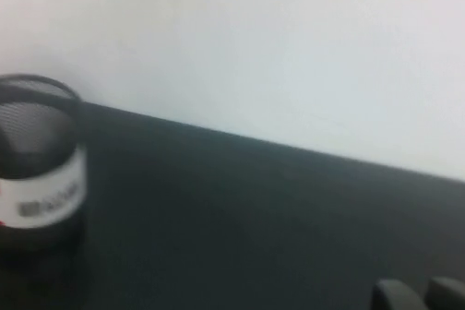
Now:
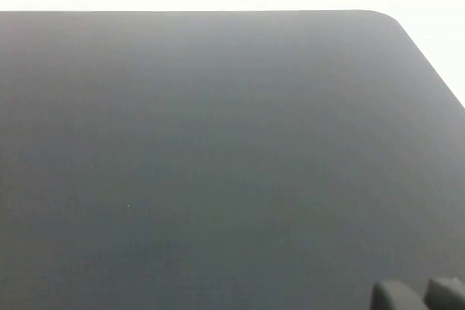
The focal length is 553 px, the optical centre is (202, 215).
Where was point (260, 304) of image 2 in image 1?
out of view
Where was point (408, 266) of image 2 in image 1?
out of view
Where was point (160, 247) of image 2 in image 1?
out of view
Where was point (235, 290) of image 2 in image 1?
out of view
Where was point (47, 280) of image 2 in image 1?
out of view
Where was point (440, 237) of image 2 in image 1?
out of view
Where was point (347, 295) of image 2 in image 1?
out of view
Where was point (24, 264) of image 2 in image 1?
out of view
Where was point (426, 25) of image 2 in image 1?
out of view
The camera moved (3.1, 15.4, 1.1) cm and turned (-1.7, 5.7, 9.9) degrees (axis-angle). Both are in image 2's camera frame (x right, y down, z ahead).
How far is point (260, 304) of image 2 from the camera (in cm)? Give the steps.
In image 1: out of view, so can't triangulate
Depth by eye ~ 29.2 cm
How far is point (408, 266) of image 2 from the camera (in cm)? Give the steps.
In image 1: out of view, so can't triangulate
Depth by eye ~ 32.6 cm
